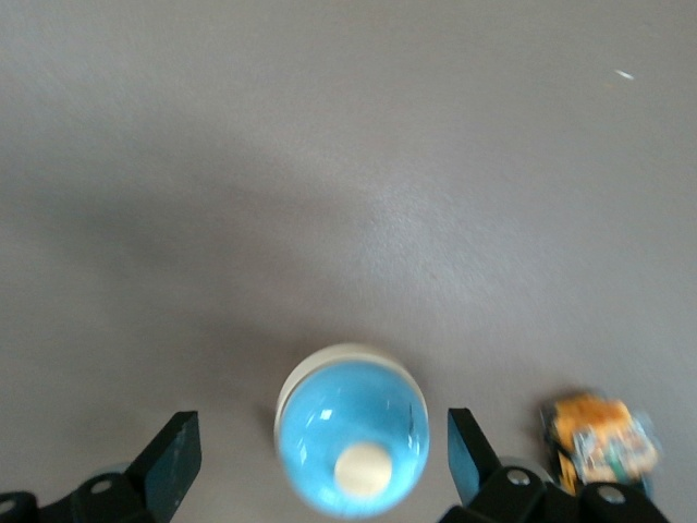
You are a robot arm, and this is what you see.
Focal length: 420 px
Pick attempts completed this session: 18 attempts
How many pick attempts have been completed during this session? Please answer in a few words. 18 attempts
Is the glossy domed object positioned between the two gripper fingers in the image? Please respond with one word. Yes
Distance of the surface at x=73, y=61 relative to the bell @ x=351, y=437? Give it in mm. 172 millimetres.
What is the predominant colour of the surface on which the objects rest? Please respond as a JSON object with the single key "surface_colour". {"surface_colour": "grey"}
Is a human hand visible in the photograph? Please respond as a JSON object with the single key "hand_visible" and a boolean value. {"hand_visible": false}
